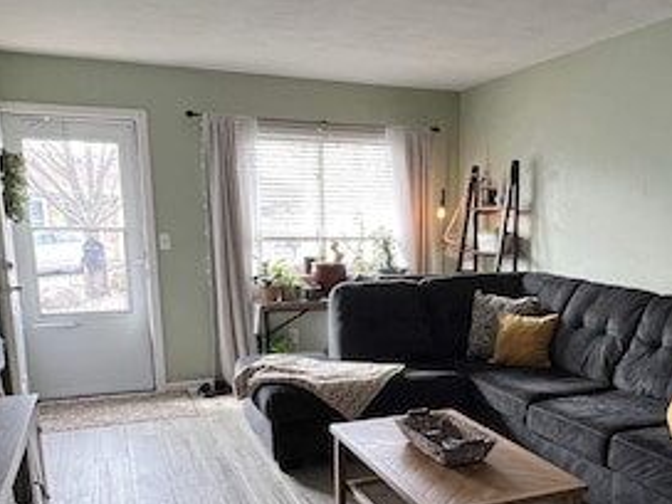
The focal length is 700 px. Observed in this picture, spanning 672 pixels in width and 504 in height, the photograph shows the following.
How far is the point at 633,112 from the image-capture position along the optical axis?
13.5 feet

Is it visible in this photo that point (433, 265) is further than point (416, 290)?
Yes

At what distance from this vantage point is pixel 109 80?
5400mm

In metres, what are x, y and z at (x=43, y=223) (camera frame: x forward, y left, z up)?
(5.41, 2.04, 0.15)

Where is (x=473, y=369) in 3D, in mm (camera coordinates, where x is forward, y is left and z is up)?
(3998, -819, -700)

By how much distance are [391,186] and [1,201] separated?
2927 millimetres

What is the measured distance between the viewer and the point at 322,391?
3.66 m

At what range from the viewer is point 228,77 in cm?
563

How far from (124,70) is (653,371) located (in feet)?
13.6

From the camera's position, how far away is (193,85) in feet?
18.2

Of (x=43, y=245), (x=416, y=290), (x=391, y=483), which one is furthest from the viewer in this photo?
(x=43, y=245)

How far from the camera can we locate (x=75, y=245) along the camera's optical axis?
5.46 m

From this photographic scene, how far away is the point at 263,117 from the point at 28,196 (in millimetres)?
1751

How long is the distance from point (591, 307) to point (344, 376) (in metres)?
1.49

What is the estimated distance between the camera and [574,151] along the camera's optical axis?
4670 mm

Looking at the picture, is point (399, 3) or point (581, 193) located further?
point (581, 193)

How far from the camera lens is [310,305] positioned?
5.29 m

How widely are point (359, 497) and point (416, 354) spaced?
154cm

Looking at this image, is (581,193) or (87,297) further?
(87,297)

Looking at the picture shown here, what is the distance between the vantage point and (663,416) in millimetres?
2898

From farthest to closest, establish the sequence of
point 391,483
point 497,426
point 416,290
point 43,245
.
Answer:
point 43,245 → point 416,290 → point 497,426 → point 391,483

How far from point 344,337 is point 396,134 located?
2.31 metres

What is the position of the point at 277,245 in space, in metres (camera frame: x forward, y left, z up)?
(5.84, 0.43, 0.01)
